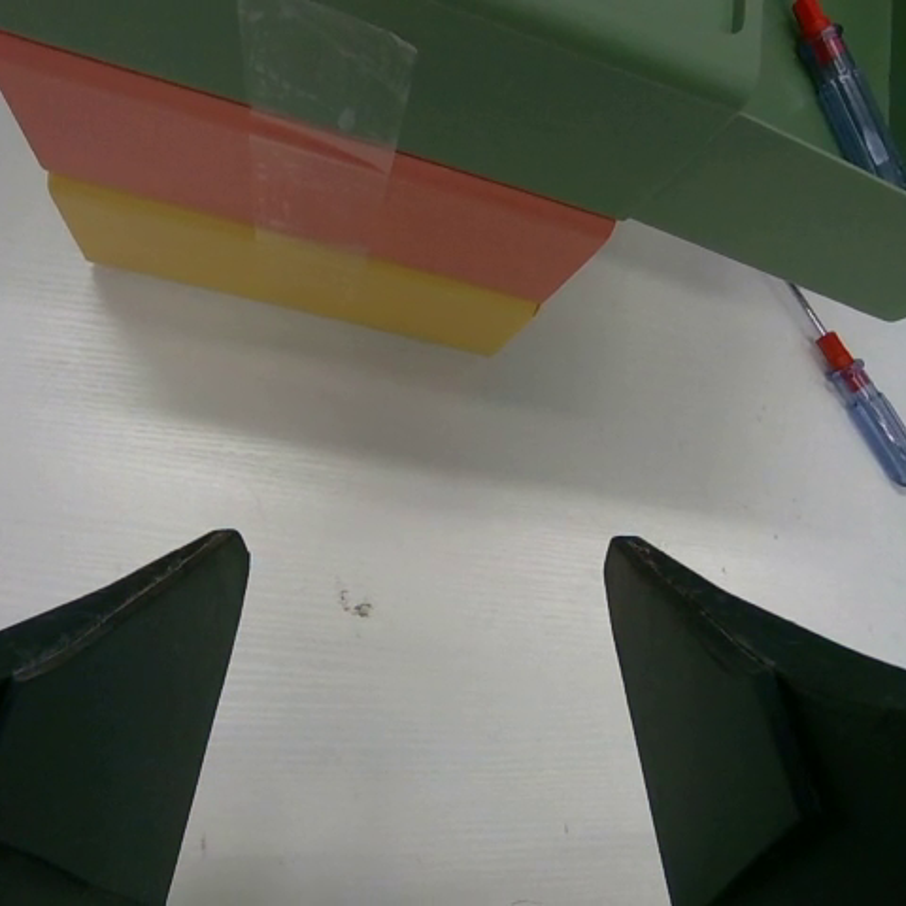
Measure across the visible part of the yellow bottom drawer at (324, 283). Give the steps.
Physical size ≈ 19.2 cm
Edges: (63, 215), (516, 333)
Size in the image = sqrt((516 - 63)^2 + (333 - 215)^2) = 468 px
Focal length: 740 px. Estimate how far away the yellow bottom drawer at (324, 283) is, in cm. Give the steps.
Depth = focal length * physical size / size in the image = 740 * 19.2 / 468 = 30.4 cm
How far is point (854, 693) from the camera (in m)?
0.068
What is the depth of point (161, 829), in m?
0.108
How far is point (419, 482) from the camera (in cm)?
35.7
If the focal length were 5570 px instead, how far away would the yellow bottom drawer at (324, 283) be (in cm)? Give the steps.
Depth = focal length * physical size / size in the image = 5570 * 19.2 / 468 = 228.5 cm
